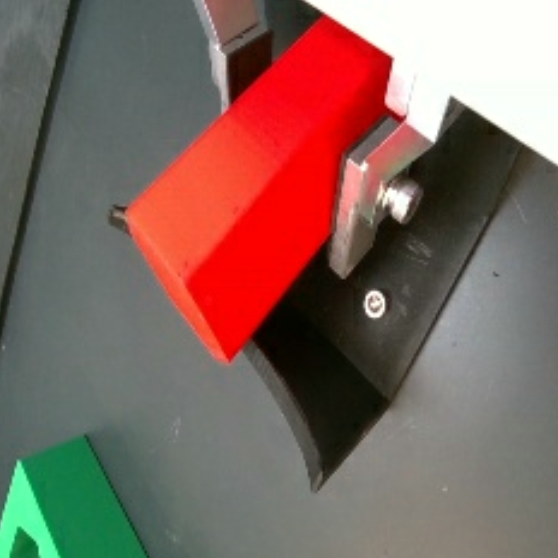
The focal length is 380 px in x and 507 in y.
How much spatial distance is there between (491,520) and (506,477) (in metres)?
0.015

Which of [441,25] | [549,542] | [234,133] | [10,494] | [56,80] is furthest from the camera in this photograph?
[56,80]

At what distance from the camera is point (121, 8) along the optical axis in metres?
0.272

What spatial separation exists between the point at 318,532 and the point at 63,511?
7.04 inches

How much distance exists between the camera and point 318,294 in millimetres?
185

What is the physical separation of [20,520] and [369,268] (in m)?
0.274

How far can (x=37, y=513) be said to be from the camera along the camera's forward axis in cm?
24.8

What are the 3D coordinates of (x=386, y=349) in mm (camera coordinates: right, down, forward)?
(47, 24, 168)

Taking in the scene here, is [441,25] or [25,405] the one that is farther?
[25,405]

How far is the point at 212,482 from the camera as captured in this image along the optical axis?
0.760ft

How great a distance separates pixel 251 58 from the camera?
14.3cm

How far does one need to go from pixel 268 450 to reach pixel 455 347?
0.107 meters

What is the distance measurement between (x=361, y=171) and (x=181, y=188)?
2.10 inches

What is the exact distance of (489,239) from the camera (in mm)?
153

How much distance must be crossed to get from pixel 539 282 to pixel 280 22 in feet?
0.496

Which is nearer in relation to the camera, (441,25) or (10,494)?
(441,25)

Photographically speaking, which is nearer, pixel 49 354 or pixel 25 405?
pixel 49 354

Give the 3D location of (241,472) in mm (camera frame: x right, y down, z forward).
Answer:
(-22, 85, 220)

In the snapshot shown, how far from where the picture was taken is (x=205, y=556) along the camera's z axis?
9.29 inches

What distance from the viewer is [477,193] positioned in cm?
14.8

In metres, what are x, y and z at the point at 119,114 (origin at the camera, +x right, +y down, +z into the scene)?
(-0.119, -0.092, 0.275)

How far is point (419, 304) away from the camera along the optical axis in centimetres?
16.1

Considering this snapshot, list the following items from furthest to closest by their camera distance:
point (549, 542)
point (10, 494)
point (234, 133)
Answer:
point (10, 494)
point (549, 542)
point (234, 133)
